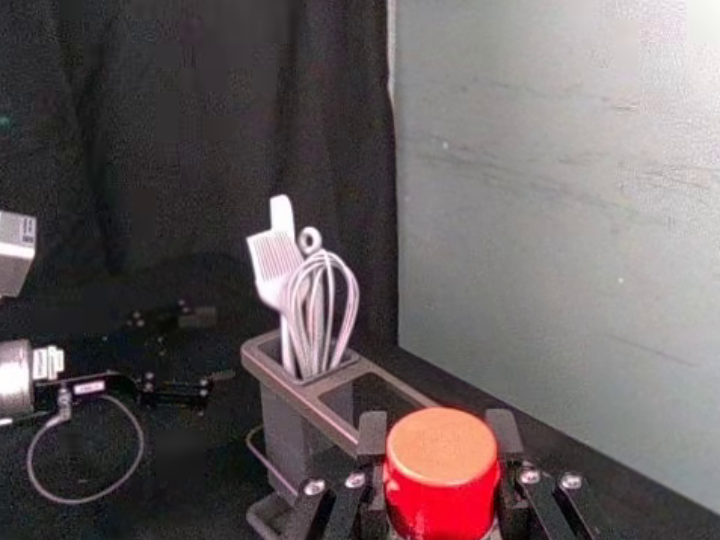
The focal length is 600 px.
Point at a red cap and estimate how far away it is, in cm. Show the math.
Position in the image: (443, 472)
Edge pixels: (384, 478), (498, 478)
Apparent span = 498 - 384 = 114 px
Physical span ~ 2.5 cm
Distance from the camera = focal length * physical span / apparent span = 600 * 2.5 / 114 = 13.2 cm
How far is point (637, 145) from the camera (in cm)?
76.3
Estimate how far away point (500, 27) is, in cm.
86.2
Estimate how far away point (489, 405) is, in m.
0.620
